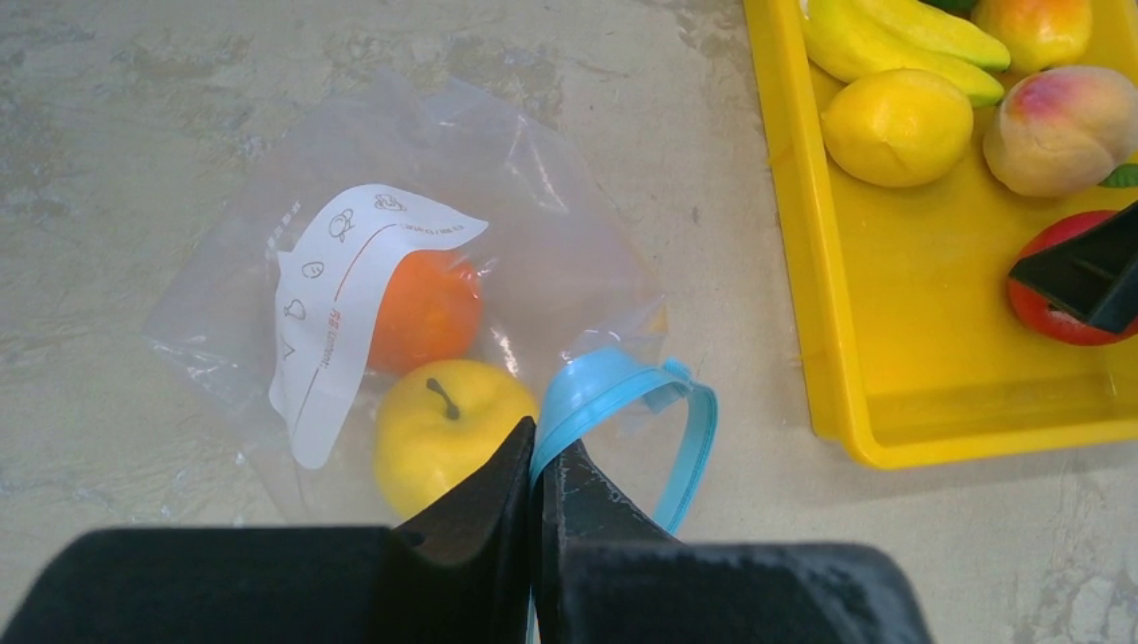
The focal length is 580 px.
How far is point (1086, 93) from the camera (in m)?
0.32
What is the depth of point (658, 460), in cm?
32.9
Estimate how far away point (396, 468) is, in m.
0.23
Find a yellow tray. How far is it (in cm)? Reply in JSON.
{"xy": [938, 385], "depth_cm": 36.1}
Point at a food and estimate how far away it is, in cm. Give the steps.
Position in the image: (452, 409)
Edge pixels: (375, 472), (507, 373)
Span in pixels = sqrt((507 - 375)**2 + (472 - 373)**2) = 165 px
True span ~ 6.7 cm
Distance from the camera = focal length * true span / span in pixels = 580 * 6.7 / 165 = 23.6 cm
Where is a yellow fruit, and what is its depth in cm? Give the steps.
Position in the image: (898, 114)
Edge pixels: (897, 70), (897, 187)
Span in pixels = 187 - 70 = 117 px
True span ~ 6.7 cm
Distance from the camera = focal length * true span / span in pixels = 580 * 6.7 / 117 = 33.2 cm
